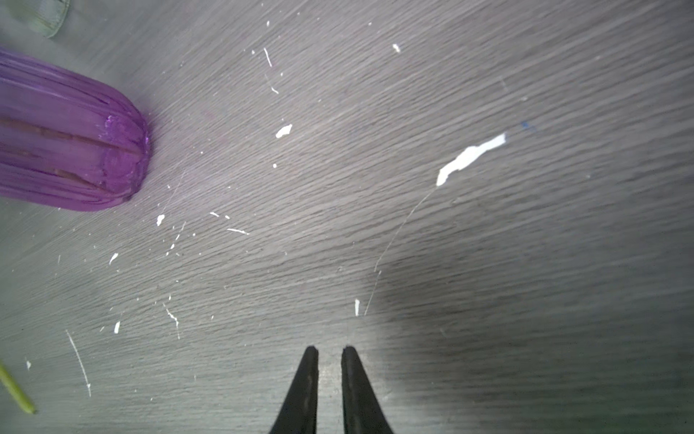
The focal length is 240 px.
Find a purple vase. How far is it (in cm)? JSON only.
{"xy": [73, 128], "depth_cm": 18.5}
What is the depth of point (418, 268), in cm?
12.2
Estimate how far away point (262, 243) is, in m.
0.16
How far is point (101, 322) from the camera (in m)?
0.23
